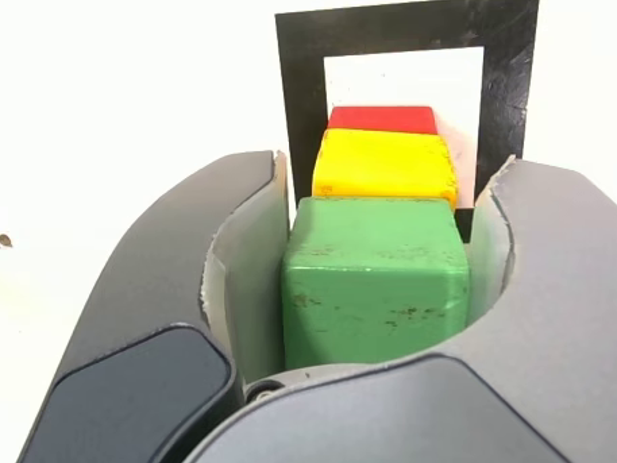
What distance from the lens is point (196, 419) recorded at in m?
0.064

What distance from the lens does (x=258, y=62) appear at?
0.696ft

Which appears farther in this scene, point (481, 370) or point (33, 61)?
point (33, 61)

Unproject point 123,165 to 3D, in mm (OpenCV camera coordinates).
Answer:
(-88, -31, 246)

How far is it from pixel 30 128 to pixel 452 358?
9.48 inches

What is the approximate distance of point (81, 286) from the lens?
0.289 metres

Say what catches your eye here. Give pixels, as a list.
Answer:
- green cube [377, 280]

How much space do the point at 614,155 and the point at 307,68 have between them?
0.129m

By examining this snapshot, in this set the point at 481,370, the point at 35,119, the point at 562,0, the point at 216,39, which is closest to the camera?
the point at 481,370

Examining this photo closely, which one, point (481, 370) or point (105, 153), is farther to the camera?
point (105, 153)

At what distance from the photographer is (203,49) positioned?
21.2 cm

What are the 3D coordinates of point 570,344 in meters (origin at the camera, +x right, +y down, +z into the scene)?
(0.031, 0.013, 0.065)

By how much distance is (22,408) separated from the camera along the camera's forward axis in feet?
1.167

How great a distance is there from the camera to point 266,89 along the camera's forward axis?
218mm

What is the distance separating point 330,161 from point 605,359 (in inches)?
3.95

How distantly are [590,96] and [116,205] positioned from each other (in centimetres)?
21.5

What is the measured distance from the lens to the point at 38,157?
249mm

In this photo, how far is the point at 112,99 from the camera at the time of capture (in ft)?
0.750
